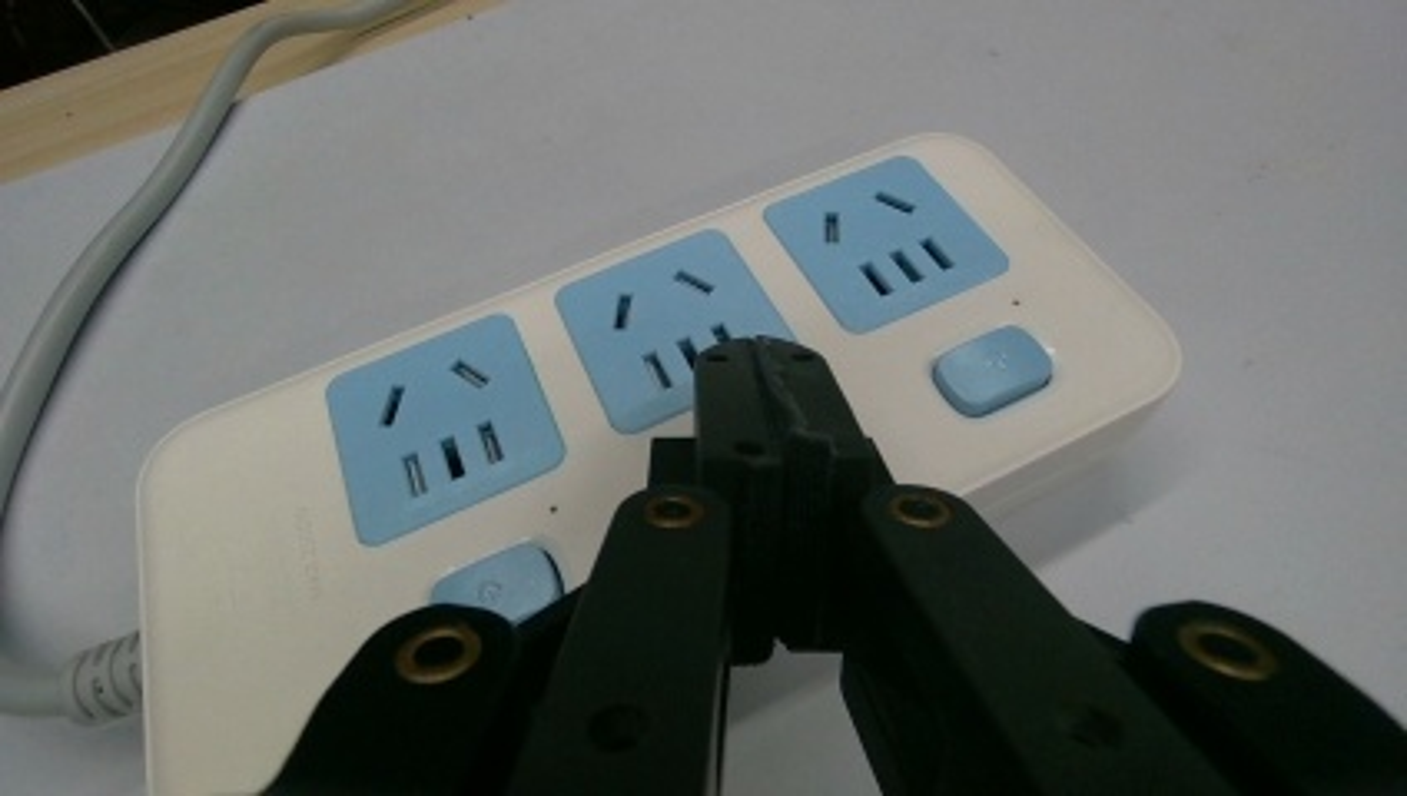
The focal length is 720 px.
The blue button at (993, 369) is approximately 0.4in in width.
